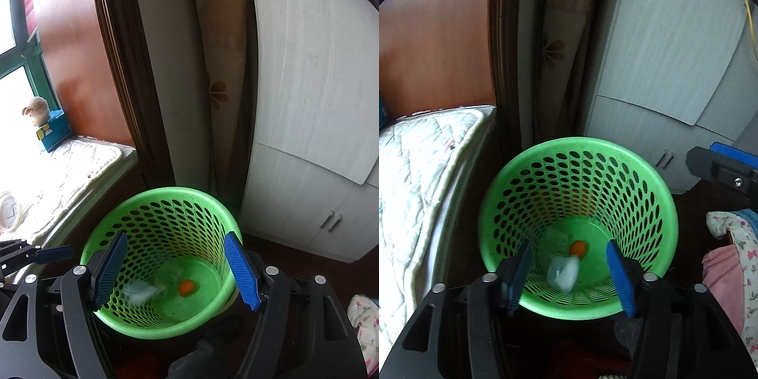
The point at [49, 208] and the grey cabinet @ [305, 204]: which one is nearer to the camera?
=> the point at [49, 208]
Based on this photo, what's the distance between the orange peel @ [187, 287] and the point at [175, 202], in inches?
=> about 9.2 in
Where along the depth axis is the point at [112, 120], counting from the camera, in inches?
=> about 13.4 in
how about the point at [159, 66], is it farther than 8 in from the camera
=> yes
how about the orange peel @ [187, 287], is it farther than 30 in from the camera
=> no
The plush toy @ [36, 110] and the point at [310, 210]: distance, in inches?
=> about 36.6 in
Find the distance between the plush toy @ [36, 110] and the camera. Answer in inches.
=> about 13.5 in
